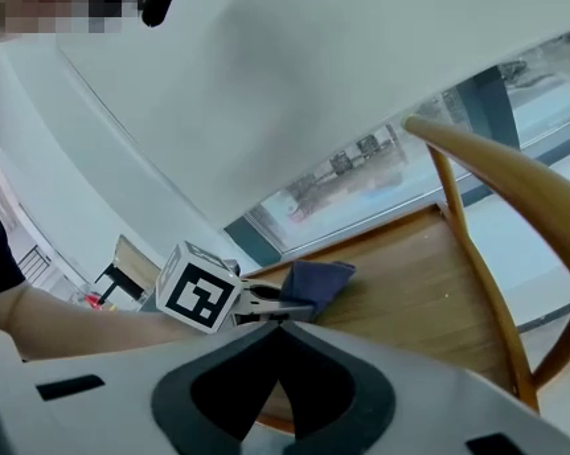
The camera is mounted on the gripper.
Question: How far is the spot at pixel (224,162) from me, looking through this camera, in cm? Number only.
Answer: 55.2

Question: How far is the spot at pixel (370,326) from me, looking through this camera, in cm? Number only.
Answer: 20.9

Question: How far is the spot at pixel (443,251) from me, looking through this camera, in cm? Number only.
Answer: 20.8

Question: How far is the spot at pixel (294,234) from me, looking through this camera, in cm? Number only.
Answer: 103.9

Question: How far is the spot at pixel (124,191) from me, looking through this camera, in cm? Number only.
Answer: 54.8

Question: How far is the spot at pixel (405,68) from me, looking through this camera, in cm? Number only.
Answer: 28.7

